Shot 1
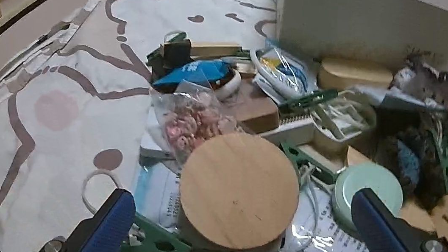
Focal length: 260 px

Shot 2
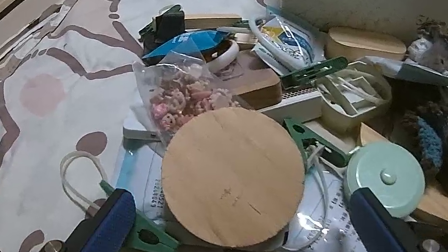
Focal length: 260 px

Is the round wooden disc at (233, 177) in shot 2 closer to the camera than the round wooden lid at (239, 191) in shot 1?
yes
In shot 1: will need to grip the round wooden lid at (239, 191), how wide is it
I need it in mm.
65 mm
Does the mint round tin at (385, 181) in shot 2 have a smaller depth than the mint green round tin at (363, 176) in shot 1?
yes
